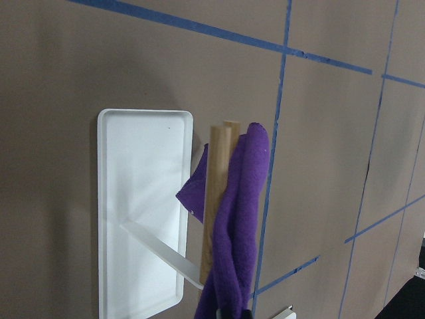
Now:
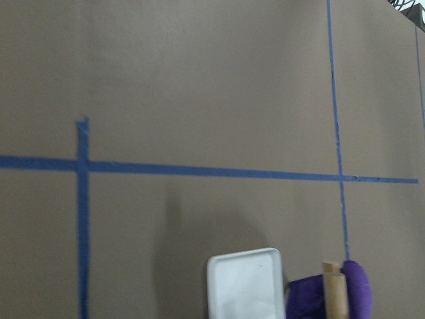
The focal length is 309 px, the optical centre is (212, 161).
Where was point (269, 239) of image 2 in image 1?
[183, 102]
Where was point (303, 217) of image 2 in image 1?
[230, 85]
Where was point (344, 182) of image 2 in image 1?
[287, 55]
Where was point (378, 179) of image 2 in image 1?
[329, 60]
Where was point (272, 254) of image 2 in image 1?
[184, 118]
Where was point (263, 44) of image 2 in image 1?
out of view
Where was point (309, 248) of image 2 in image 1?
[230, 119]
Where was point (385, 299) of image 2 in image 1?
[305, 180]
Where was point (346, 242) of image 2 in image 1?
[276, 121]
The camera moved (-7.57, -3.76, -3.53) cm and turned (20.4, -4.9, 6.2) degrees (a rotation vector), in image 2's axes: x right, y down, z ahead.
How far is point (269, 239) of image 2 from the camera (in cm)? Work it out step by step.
In image 1: (183, 102)
Lens distortion: small
Without the rotation = (183, 102) rotated by (-20.4, 4.9, -6.2) degrees = (210, 215)
Shift in x = 210 − 269 = -59 px
Pixels from centre = 210 − 212 = -2 px
Depth = (focal length × move right − pixels from centre × move ahead) ÷ shift = (309 × (-7.57) − (-2) × (-3.53)) ÷ (-59) = (-2339.13 − 7.06) ÷ (-59) = -2346.19 ÷ (-59) = 39.8 cm
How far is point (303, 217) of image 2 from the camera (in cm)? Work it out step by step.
In image 1: (230, 85)
Lens distortion: small
Without the rotation = (230, 85) rotated by (-20.4, 4.9, -6.2) degrees = (254, 193)
Shift in x = 254 − 303 = -49 px
Pixels from centre = 254 − 212 = 42 px
Depth = (focal length × move right − pixels from centre × move ahead) ÷ shift = (309 × (-7.57) − 42 × (-3.53)) ÷ (-49) = (-2339.13 − (-148.26)) ÷ (-49) = -2190.87 ÷ (-49) = 44.7 cm
